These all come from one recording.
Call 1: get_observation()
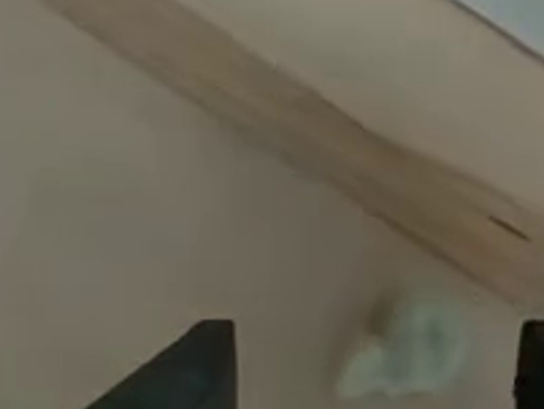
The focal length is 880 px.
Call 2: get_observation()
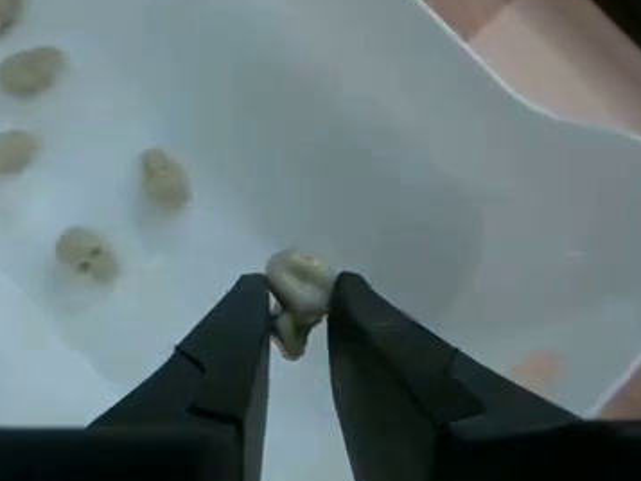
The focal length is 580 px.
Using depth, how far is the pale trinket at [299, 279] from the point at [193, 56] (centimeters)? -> 10.3
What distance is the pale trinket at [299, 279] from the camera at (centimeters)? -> 10.9
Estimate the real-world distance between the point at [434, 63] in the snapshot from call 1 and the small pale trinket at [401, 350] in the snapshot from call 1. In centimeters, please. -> 4.5
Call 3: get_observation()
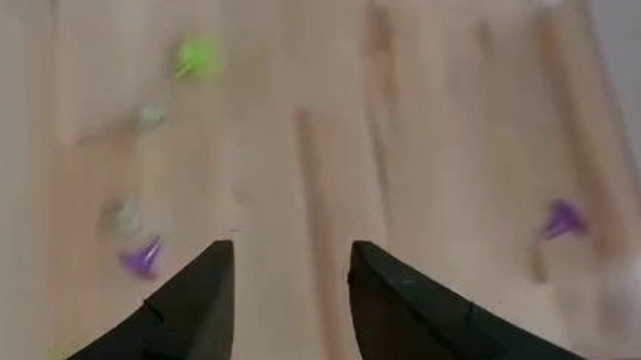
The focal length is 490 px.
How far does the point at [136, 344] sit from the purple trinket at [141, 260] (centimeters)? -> 19.1
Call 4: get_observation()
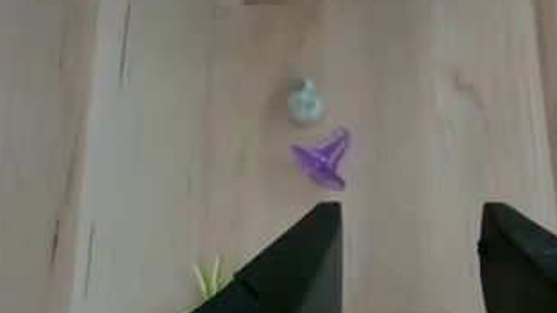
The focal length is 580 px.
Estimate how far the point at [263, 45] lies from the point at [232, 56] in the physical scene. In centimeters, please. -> 1.3
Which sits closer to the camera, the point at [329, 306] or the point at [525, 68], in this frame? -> point at [329, 306]
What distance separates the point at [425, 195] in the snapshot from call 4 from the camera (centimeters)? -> 21.3
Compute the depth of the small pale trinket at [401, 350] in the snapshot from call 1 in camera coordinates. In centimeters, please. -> 12.8
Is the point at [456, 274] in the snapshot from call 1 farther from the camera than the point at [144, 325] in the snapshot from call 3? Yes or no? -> yes
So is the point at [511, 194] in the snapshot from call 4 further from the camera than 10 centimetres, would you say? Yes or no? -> yes
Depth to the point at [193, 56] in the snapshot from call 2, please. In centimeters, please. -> 18.0
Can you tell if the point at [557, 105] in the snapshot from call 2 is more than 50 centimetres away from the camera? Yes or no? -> no
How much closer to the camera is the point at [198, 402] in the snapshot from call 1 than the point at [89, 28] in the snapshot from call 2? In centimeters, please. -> 9.3
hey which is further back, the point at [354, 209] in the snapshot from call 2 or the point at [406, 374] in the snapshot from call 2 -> point at [354, 209] in the snapshot from call 2
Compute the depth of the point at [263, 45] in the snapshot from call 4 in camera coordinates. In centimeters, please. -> 23.2
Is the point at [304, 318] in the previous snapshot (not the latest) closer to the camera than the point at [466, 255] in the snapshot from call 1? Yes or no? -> no
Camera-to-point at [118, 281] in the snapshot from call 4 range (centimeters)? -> 21.5
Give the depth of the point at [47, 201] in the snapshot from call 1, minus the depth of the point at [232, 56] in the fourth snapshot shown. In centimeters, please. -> -9.9
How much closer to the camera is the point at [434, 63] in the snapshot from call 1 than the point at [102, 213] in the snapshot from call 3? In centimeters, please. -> 10.2
